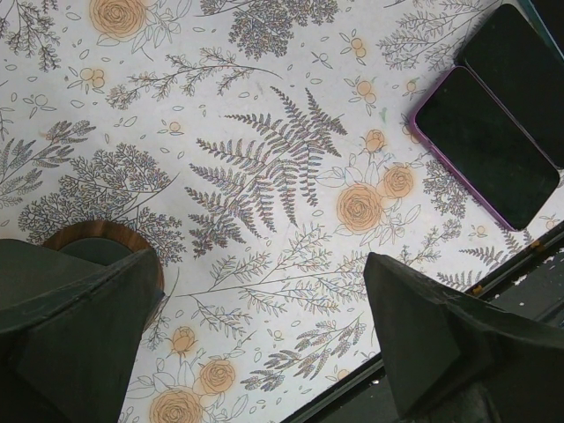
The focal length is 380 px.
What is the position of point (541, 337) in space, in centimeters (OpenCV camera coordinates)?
(4.7, 2.3, 7.0)

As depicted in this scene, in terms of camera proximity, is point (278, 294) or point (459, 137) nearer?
point (278, 294)

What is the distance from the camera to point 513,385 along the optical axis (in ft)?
0.210

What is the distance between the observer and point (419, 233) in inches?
12.91

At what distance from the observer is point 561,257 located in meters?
0.360

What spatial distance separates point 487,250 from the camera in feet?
1.125

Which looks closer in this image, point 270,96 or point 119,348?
point 119,348

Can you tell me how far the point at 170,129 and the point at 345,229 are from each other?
15.9 cm

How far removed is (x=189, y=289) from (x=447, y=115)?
0.252 meters

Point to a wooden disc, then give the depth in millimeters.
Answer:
(78, 235), 260 millimeters

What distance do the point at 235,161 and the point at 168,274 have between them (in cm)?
10.0

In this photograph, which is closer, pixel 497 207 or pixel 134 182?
pixel 134 182

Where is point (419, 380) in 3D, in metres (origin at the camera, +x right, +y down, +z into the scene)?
(0.036, 0.045, 0.101)

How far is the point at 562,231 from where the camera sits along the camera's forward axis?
364mm

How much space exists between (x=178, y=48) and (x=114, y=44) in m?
0.046

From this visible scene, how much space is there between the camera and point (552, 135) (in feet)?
1.140

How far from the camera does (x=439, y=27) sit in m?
0.332

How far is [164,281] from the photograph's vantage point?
28.0cm
